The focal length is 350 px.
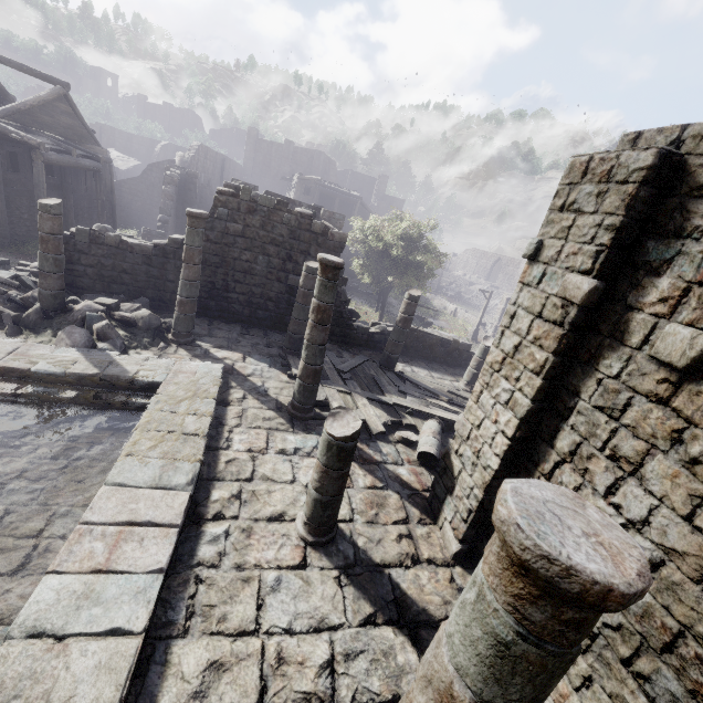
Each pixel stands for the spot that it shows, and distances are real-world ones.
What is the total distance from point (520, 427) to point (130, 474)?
597 cm

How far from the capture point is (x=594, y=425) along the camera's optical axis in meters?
4.40

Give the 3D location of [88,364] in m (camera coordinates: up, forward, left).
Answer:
(-0.29, 8.18, 6.07)

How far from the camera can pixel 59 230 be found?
9.29m

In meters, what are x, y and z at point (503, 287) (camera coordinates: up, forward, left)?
(9.83, 54.68, -23.53)

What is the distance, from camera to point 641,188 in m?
3.96

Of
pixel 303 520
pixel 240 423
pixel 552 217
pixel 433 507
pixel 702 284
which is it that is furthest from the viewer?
pixel 240 423

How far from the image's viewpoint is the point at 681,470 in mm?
3501

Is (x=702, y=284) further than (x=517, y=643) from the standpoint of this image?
Yes

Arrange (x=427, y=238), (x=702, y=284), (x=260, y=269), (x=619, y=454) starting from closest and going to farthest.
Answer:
1. (x=702, y=284)
2. (x=619, y=454)
3. (x=260, y=269)
4. (x=427, y=238)

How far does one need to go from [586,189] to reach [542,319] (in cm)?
175

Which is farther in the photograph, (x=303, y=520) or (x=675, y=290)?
(x=303, y=520)

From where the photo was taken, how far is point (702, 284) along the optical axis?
142 inches

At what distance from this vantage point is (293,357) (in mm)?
11728

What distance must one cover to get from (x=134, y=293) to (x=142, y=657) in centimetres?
1173

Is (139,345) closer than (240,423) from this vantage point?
No

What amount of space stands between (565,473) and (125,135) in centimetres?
6201

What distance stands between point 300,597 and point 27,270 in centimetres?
1359

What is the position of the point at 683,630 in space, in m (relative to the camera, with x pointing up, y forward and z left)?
(-2.59, 3.29, -3.08)

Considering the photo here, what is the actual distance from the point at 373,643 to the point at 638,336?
504 centimetres

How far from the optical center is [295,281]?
13586 mm

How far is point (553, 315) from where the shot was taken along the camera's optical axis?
190 inches

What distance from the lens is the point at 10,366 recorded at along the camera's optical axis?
7.45 m
